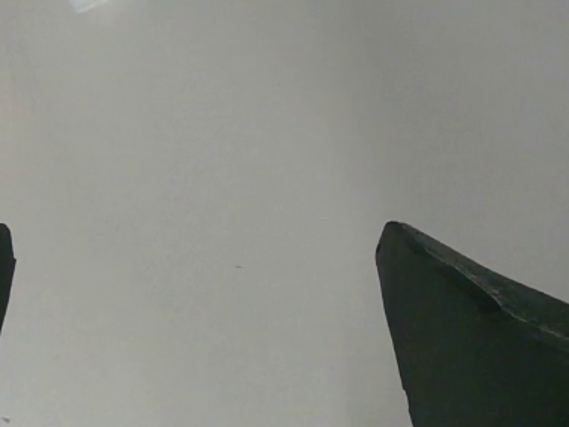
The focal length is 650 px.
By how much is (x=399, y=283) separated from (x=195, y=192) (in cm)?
18.4

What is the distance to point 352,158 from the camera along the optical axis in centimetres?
29.6

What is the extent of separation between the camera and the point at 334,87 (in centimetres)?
29.6

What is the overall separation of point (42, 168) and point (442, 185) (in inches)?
7.72

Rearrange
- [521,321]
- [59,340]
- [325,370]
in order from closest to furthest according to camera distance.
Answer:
[521,321]
[325,370]
[59,340]

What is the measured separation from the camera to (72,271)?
1.057ft

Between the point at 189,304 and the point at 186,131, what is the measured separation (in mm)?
84

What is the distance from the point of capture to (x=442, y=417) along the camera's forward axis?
0.119 meters

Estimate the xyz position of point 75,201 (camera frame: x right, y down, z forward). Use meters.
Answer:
(-0.107, -0.006, 0.320)

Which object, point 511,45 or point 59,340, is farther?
point 59,340

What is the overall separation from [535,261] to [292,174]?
0.354ft

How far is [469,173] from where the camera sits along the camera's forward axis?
0.288 metres

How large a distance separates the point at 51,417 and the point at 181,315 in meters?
0.091

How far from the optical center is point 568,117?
28.1cm

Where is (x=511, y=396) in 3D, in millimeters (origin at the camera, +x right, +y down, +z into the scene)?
(30, 24, 93)

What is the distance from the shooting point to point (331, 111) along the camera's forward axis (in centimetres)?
29.7

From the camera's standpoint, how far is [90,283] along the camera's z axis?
321 mm

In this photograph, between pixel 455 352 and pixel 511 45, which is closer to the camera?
pixel 455 352

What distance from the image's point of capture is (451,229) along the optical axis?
0.291 m

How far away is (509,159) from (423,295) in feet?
0.587

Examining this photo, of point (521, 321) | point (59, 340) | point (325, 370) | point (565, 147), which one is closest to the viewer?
point (521, 321)

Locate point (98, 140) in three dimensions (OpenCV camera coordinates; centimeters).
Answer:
(-9.5, -3.7, 31.7)

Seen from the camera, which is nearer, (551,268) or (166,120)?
(551,268)
